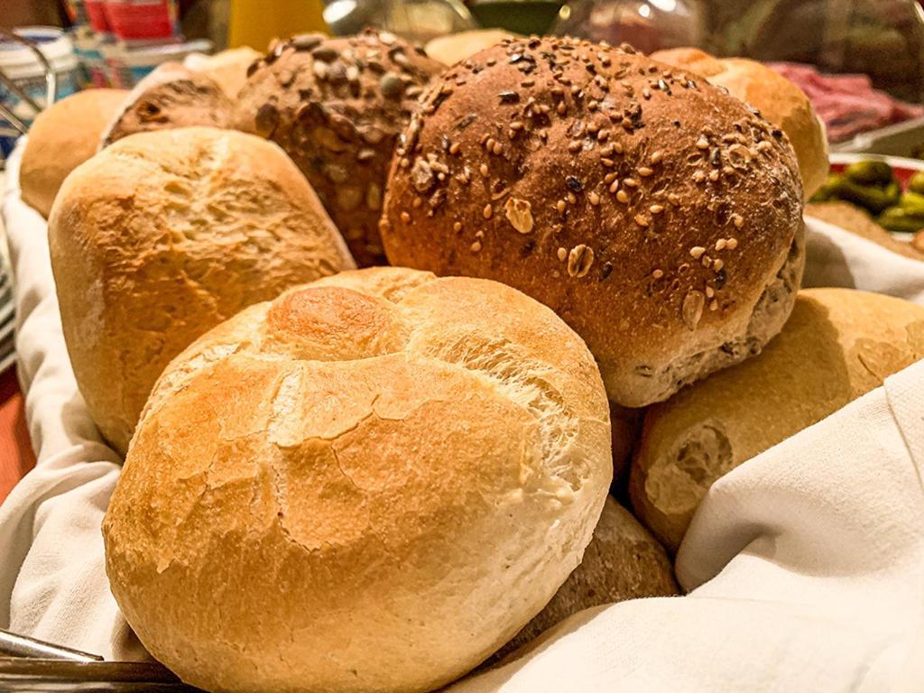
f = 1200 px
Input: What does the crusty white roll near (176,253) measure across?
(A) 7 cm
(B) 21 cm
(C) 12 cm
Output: (A) 7 cm
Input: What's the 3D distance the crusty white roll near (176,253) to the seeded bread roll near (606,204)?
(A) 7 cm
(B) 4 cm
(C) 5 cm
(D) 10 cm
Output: (D) 10 cm
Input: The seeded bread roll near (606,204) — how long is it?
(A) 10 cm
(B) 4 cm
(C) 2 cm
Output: (A) 10 cm
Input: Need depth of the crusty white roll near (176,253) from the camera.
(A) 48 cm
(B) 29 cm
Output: (B) 29 cm
